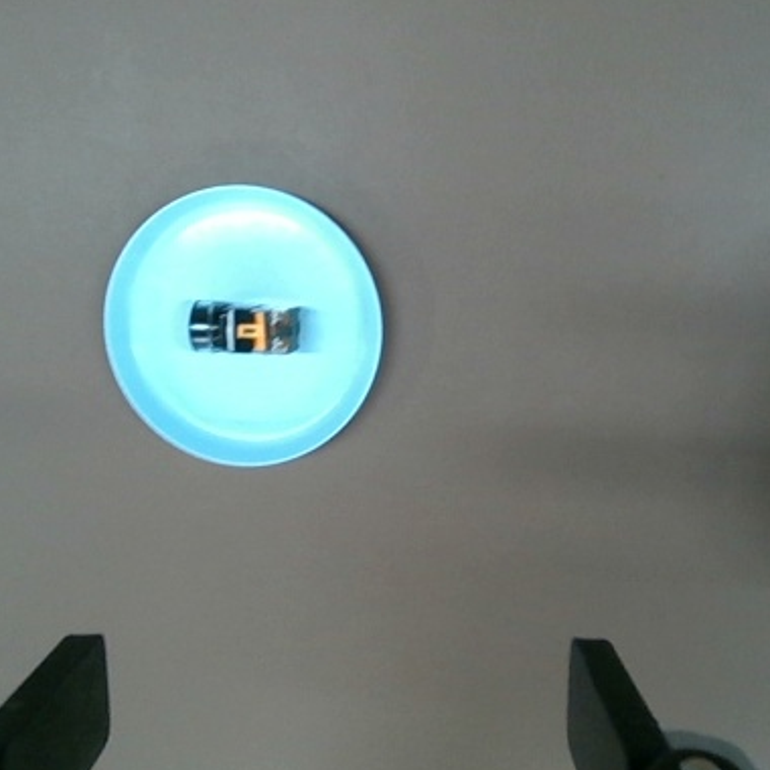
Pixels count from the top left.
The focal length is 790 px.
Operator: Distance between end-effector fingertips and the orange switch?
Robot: About 352 mm
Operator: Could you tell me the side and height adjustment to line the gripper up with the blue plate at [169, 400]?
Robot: Left: 140 mm, up: 19 mm
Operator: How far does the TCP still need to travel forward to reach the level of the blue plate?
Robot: About 377 mm
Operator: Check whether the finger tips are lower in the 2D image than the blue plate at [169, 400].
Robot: Yes
